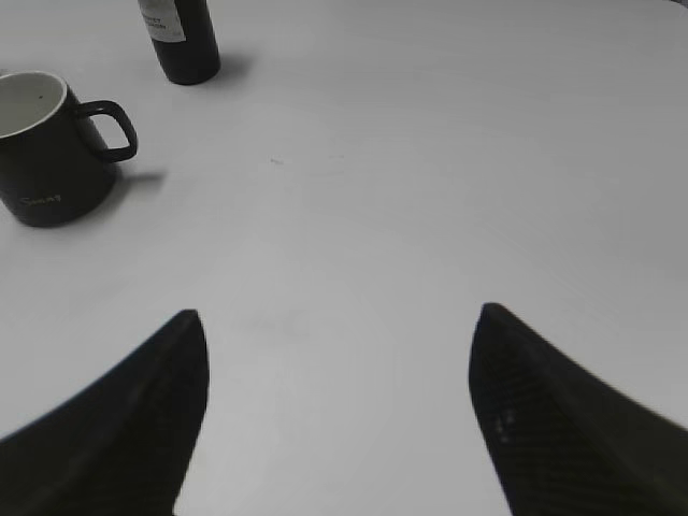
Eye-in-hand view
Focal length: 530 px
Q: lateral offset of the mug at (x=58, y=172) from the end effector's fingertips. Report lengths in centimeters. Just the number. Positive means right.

-20.1

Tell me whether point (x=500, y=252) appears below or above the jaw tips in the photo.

Above

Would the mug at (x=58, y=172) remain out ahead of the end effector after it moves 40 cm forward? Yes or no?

No

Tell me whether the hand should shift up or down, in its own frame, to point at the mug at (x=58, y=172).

down

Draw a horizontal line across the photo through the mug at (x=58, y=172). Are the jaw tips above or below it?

Below

